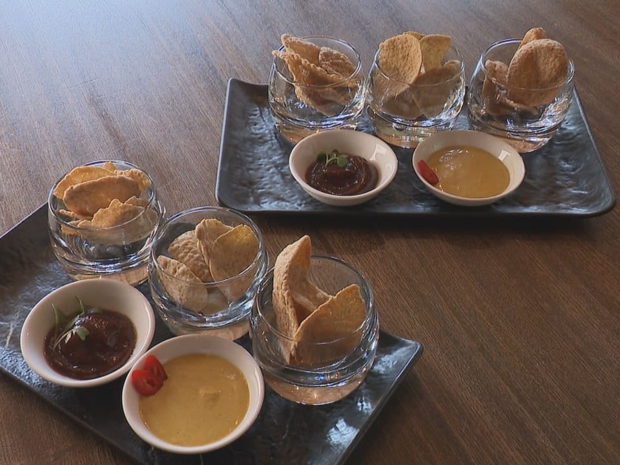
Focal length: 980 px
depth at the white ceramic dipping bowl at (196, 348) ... 594 mm
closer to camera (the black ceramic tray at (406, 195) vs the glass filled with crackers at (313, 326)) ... the glass filled with crackers
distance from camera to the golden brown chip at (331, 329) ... 564 mm
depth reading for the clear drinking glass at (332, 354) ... 563 mm
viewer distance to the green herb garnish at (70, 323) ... 607 mm
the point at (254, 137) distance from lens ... 802 mm
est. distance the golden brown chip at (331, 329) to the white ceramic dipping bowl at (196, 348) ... 88 mm
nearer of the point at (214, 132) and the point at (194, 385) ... the point at (194, 385)
